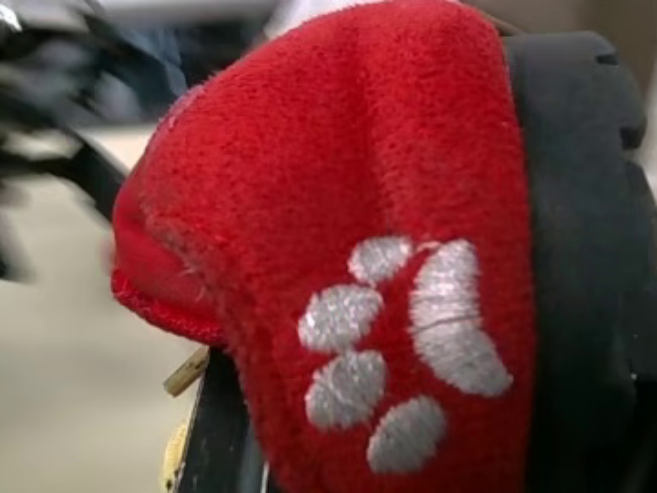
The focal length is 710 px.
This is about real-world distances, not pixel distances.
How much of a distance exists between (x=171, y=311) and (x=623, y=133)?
0.04 meters

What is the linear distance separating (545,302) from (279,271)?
0.02 meters

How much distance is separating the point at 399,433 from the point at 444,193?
19mm

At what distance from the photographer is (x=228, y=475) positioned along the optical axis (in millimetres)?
60

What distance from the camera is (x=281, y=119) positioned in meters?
0.06

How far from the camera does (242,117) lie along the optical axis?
61 mm

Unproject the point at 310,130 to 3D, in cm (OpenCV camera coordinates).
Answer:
(-0.2, -1.0, 5.9)

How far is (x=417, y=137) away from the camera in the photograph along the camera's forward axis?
0.186 feet

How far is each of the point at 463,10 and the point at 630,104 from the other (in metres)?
0.02

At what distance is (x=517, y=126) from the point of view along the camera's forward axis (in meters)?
0.06

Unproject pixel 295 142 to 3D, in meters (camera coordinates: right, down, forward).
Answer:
(-0.003, -0.009, 0.059)

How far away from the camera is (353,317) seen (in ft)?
0.18

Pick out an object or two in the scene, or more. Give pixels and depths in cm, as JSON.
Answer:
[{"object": "red shoe", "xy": [348, 266], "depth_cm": 5.6}]

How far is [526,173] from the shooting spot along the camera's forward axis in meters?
0.06

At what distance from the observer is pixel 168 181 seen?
0.06 m
